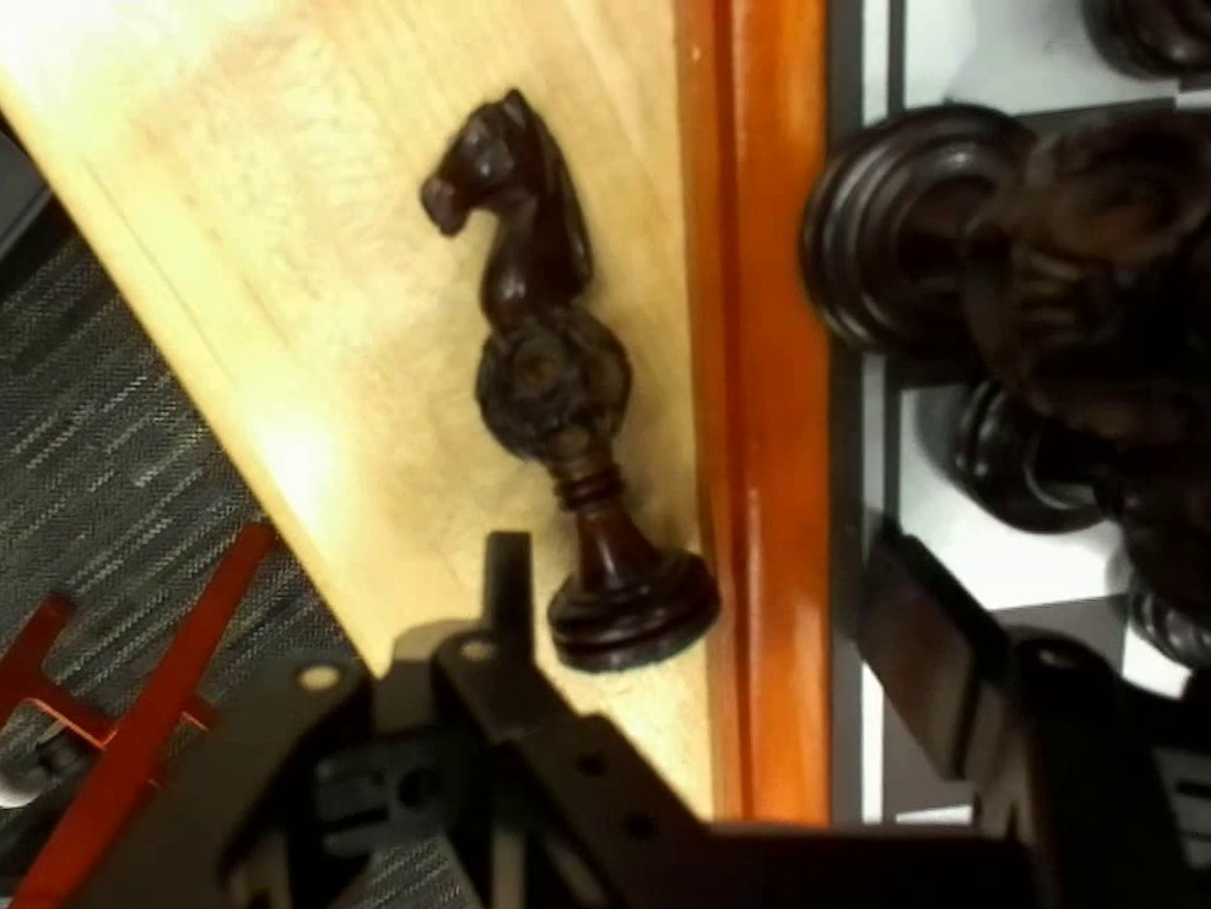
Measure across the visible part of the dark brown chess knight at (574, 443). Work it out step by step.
True size: about 8.7 cm
Edges: (463, 127), (651, 661)
Size in the image = sqrt((651 - 463)^2 + (661 - 127)^2) = 566 px
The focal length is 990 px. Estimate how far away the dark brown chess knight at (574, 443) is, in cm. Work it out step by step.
Distance = focal length * true size / size in the image = 990 * 8.7 / 566 = 15.2 cm
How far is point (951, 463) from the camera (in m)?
0.16
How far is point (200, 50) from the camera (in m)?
0.15
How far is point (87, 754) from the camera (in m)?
1.27
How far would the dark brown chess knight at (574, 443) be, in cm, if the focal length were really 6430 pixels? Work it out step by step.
Distance = focal length * true size / size in the image = 6430 * 8.7 / 566 = 98.8 cm
